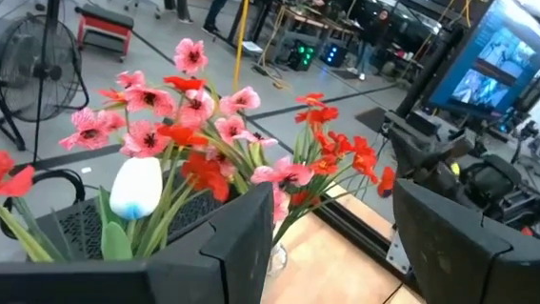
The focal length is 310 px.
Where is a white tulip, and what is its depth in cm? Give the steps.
Position in the image: (135, 193)
Edge pixels: (136, 158), (136, 218)
Size in the image = 218 − 158 = 60 px
Actual size ≈ 4.5 cm
Depth = focal length × actual size ÷ size in the image = 310 × 4.5 ÷ 60 = 23.2 cm
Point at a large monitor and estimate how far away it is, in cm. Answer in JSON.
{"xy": [508, 47], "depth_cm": 113.6}
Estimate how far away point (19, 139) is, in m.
1.512
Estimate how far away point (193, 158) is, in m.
0.278
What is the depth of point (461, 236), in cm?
6.7
